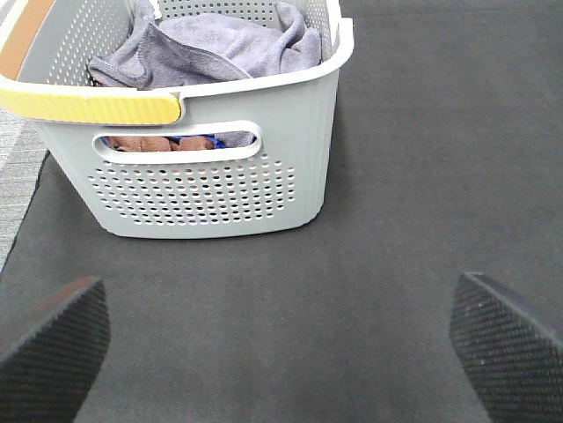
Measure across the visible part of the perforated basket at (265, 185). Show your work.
True size ~ 20.9 cm
Edge pixels: (32, 118), (332, 118)
Size in the image = 332 - 32 = 300 px
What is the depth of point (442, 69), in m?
0.604
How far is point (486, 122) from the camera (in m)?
0.529
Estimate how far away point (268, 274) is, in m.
0.406
